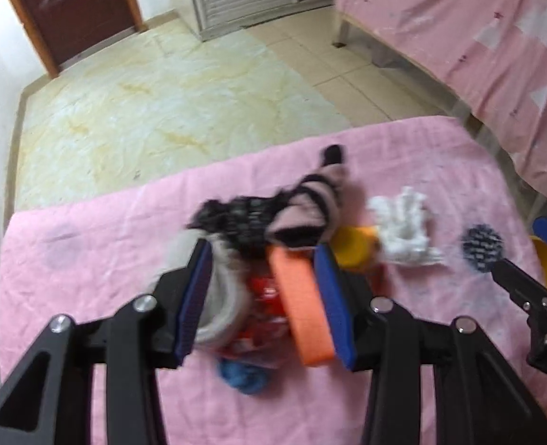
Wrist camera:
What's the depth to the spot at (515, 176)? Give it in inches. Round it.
approx. 37in
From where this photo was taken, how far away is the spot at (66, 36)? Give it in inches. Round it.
approx. 58in
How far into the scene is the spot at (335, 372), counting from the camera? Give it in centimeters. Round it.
approx. 20cm
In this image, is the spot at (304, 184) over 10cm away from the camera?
yep
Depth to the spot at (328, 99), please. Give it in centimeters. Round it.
approx. 134cm
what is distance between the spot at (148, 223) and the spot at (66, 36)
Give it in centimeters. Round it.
approx. 235cm
